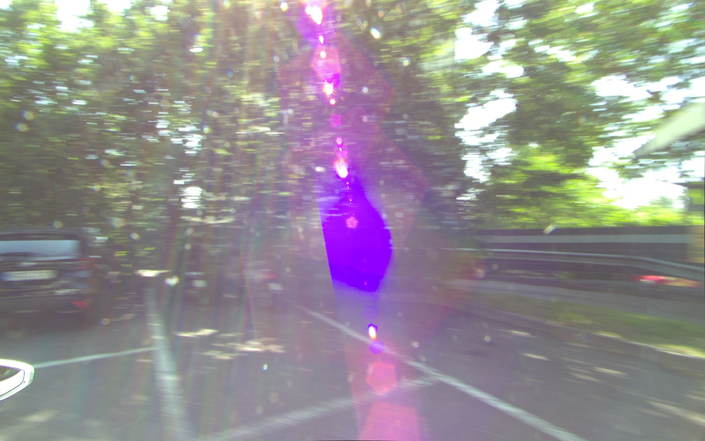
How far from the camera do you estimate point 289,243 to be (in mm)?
8897

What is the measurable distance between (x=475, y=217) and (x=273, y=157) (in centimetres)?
479

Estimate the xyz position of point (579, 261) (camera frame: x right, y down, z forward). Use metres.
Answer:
(6.17, 0.88, 9.81)

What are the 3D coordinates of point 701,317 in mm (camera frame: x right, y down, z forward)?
(6215, 1551, 6435)

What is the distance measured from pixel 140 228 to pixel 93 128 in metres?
2.88

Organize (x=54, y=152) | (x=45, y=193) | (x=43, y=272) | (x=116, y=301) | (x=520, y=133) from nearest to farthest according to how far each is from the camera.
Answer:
(x=43, y=272) → (x=520, y=133) → (x=116, y=301) → (x=54, y=152) → (x=45, y=193)

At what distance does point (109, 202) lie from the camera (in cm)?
911

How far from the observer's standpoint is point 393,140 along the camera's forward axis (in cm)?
577

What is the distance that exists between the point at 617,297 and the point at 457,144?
18.3 ft

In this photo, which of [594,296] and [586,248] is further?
[586,248]

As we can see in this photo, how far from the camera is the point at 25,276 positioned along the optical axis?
5.03m

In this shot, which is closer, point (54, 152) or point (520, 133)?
point (520, 133)

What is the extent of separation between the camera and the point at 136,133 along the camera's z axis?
720cm

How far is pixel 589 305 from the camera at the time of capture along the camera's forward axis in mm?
7293

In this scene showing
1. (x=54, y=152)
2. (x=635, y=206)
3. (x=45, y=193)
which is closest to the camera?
(x=54, y=152)

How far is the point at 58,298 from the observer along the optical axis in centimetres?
509

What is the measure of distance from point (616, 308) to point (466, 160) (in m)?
4.13

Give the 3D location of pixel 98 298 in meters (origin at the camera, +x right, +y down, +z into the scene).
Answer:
(-3.79, 1.02, 5.39)

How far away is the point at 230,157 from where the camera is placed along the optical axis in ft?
27.5

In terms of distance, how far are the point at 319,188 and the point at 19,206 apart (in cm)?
882

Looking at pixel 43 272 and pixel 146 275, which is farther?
pixel 146 275

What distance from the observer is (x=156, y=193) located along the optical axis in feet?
28.5

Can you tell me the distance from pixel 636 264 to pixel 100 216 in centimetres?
1338
